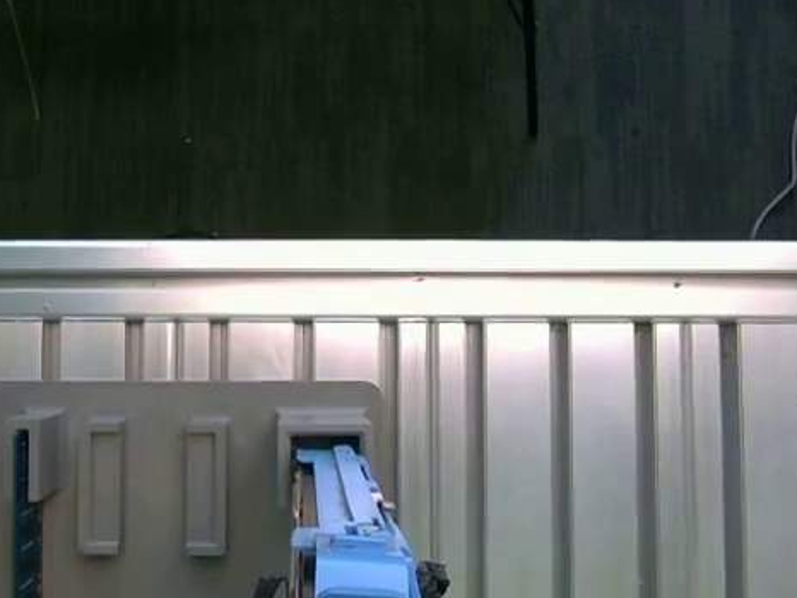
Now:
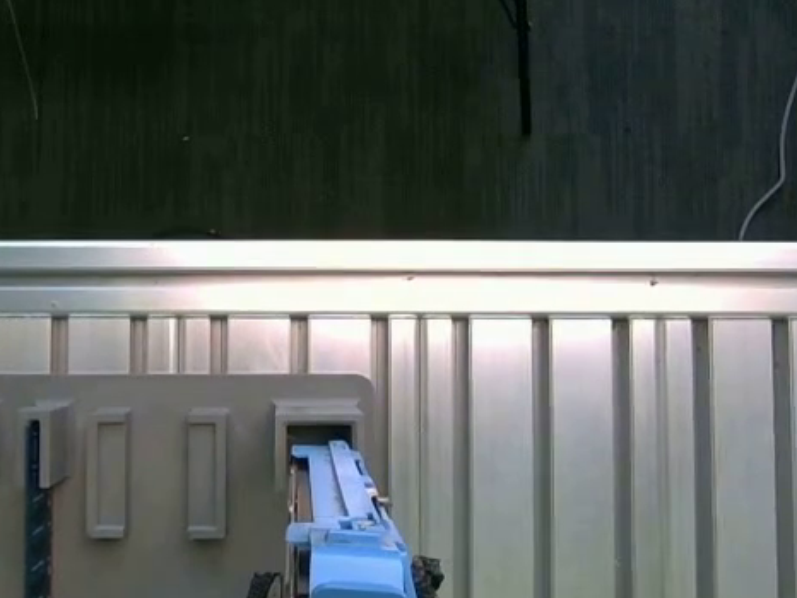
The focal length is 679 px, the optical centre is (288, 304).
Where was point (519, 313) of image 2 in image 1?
[536, 316]
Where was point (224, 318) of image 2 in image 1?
[225, 322]
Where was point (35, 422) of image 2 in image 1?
[23, 432]
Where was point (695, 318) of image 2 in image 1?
[722, 322]
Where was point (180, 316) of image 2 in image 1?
[178, 320]
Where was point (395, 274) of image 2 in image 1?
[405, 275]
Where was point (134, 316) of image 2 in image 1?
[130, 320]
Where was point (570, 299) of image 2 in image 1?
[590, 302]
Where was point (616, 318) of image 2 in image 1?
[639, 322]
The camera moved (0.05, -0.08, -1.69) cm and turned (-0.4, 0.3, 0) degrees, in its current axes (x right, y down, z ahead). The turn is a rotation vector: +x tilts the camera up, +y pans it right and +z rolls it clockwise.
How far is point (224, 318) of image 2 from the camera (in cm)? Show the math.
Match in image 1: (225, 322)
Lens distortion: small
With the camera's turn undone = (225, 322) rotated by (0.4, -0.3, 0) degrees = (221, 317)
Parallax in x = 221 - 224 = -3 px, too small to triangulate
Estimated depth ≈ 33.1 cm
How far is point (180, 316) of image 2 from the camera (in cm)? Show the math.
Match in image 1: (178, 320)
Lens distortion: small
With the camera's turn undone = (178, 320) rotated by (0.4, -0.3, 0) degrees = (174, 315)
Parallax in x = 174 - 180 = -6 px, too small to triangulate
Estimated depth ≈ 33.0 cm
